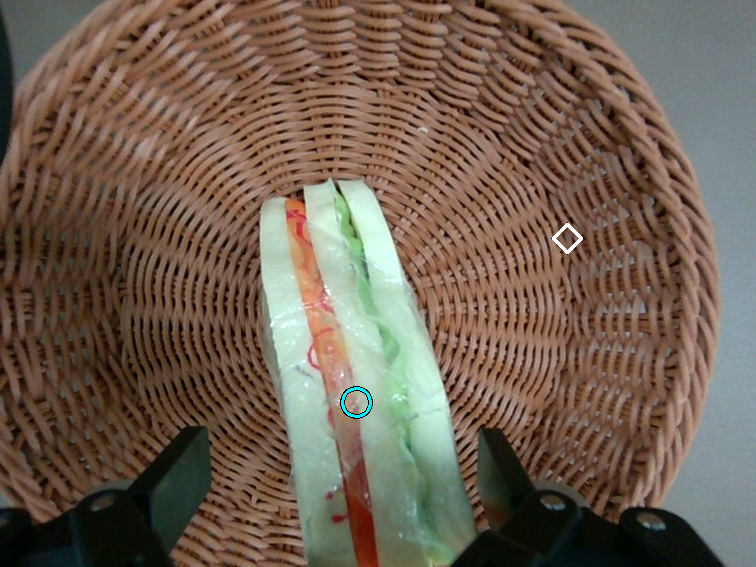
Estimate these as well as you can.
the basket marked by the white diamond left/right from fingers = 4.0 inches to the right
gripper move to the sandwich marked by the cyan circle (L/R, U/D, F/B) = 0.2 inches to the right, 1.0 inches up, 1.1 inches back
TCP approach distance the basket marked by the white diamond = 2.5 inches
